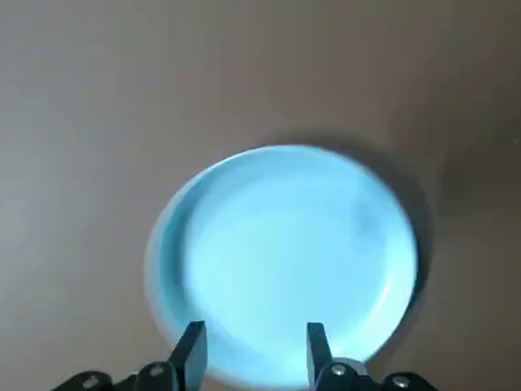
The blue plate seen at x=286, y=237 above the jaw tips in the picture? yes
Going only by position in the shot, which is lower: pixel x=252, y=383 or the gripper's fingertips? pixel x=252, y=383
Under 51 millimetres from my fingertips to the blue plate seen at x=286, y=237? no
